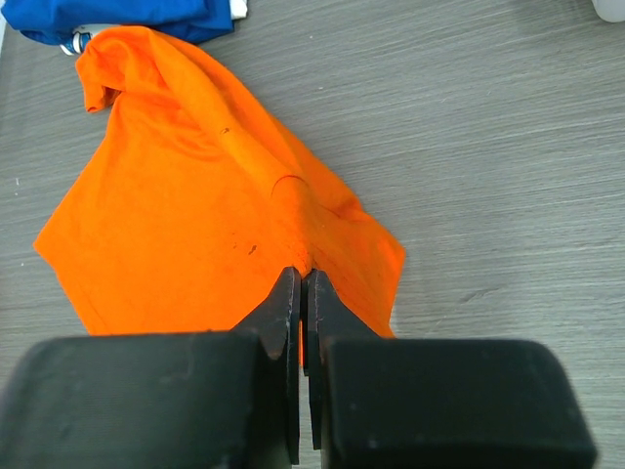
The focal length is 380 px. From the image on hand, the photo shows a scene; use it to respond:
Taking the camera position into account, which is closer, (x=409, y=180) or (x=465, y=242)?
(x=465, y=242)

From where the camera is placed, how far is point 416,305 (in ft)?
1.09

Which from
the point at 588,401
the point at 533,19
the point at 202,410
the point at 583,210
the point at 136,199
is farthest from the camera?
the point at 136,199

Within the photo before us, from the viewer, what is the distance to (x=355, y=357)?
0.110 feet

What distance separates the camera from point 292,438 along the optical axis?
69mm

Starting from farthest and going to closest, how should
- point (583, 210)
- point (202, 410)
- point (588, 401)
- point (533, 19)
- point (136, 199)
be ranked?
point (136, 199)
point (533, 19)
point (583, 210)
point (588, 401)
point (202, 410)

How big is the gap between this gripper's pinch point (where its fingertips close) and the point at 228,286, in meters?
0.26

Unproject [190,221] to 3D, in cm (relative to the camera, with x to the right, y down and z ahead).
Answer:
(-13.4, -1.4, 41.6)

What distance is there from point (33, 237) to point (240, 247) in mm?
304

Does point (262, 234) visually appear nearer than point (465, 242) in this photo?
No

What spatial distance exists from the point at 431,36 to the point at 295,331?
37.4 cm

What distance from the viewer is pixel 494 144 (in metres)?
0.34

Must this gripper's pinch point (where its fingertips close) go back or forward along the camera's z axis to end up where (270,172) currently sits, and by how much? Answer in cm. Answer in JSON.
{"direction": "forward", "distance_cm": 6.6}

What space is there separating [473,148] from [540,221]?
0.278 ft

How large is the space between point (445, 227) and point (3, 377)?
54.5 centimetres

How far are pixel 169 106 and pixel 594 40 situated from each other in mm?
418

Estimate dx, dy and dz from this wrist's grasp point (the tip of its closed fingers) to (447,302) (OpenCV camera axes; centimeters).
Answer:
(11.7, 4.1, 17.7)

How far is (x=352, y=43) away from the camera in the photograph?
15.59 inches

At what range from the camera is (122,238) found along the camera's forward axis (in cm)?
44.2

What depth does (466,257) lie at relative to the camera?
32.8 cm

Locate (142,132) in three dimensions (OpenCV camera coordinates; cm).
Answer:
(-20.3, -12.0, 44.9)

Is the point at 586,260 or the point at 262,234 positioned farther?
the point at 262,234

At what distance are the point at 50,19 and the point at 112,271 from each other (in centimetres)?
28.0

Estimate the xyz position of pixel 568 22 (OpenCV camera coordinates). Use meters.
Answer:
(0.224, -0.186, 0.333)

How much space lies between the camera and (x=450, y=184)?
0.34 m

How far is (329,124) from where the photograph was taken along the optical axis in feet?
1.27

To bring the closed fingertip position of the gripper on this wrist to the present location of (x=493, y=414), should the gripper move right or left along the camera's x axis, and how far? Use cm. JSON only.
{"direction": "right", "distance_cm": 1.7}
